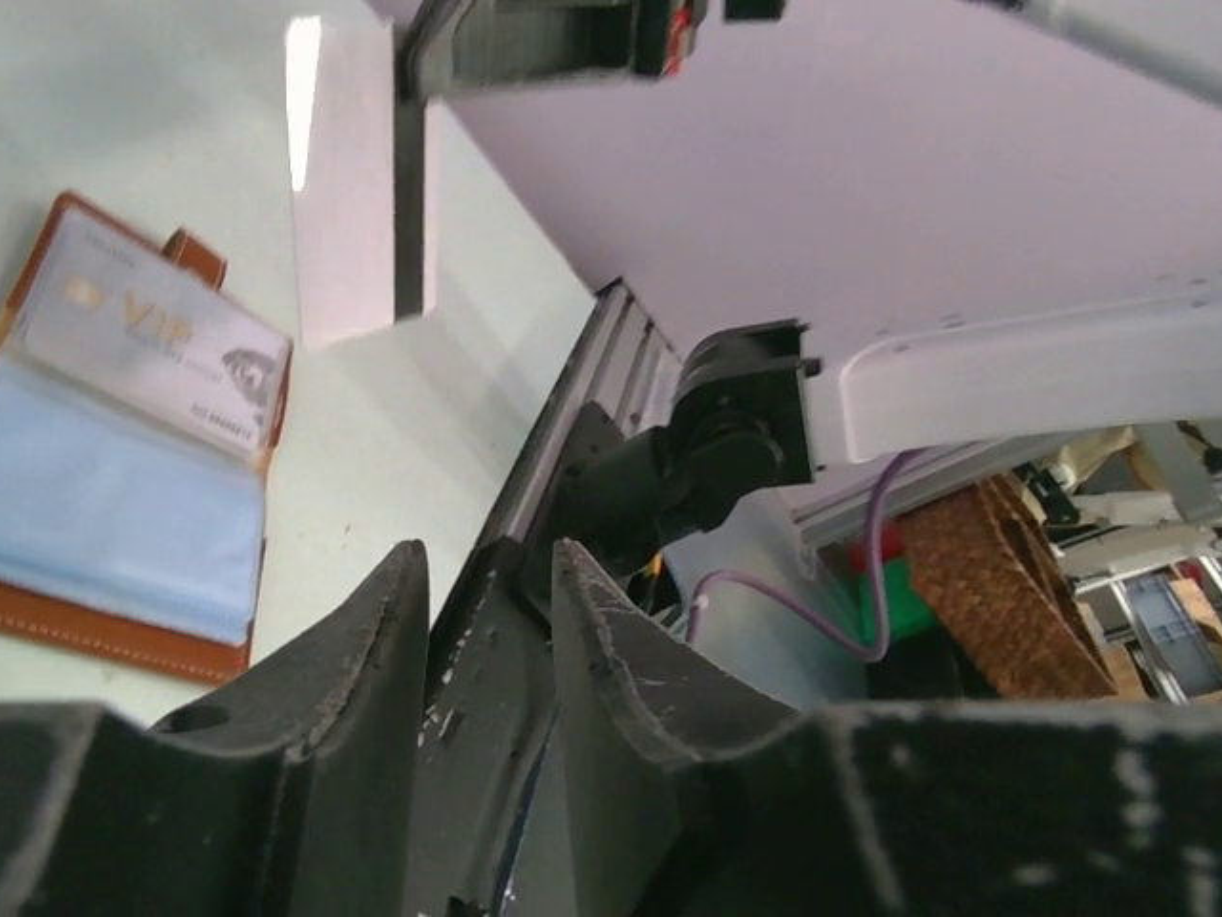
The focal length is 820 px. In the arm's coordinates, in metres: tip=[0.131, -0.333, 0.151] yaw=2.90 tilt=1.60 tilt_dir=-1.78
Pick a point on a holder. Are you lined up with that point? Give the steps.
Holder: at (94, 459)
Spot straight below the gripper: (106, 771)
Error right in the picture ~ -0.037 m
Error up in the picture ~ 0.085 m
Picture right, in the arm's axes = (cos(yaw), sin(yaw)) = (cos(2.90), sin(2.90)) = (-0.971, 0.239)
Picture up, in the arm's axes = (-sin(yaw), cos(yaw)) = (-0.239, -0.971)
Move = error right * picture right + error up * picture up = -0.037 * (-0.971, 0.239) + 0.085 * (-0.239, -0.971) = (0.016, -0.091) m
Goal = tip + move = (0.131, -0.333) + (0.016, -0.091) = (0.147, -0.424) m
Length of the move = sqrt(0.016**2 + (-0.091)**2) = 0.092 m
Lined up (within 0.02 m)? 0.092 >= 0.02, so no
